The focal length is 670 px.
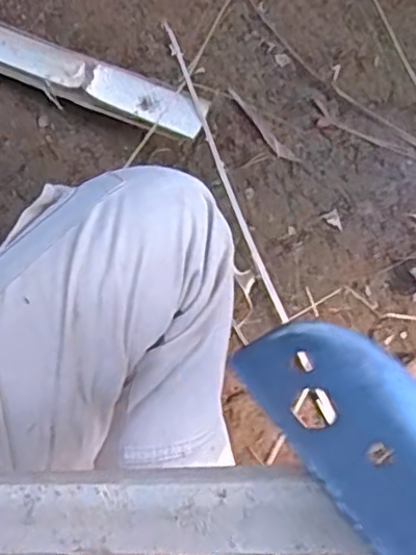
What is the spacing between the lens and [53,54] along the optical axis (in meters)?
0.711

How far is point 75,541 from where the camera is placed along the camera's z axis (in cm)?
35.0

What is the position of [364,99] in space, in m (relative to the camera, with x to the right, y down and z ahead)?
(0.184, -0.214, 0.801)

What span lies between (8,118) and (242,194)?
11.10 inches

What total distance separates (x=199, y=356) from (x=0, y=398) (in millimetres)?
142

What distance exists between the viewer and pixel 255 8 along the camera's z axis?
826 mm

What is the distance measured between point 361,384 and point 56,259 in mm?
214

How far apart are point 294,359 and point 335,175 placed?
0.475 m

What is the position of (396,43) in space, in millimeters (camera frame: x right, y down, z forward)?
(231, -292, 829)

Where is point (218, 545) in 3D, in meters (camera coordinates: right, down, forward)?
(0.003, 0.127, 0.341)

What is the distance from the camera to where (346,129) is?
2.598 ft

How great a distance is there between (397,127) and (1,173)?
0.462 meters

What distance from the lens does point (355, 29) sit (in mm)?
837

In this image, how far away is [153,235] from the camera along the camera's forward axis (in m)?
0.457

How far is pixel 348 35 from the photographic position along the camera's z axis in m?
0.833

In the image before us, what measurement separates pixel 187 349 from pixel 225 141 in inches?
14.25

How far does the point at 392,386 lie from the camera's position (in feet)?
1.118

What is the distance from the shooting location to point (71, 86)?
0.698 meters
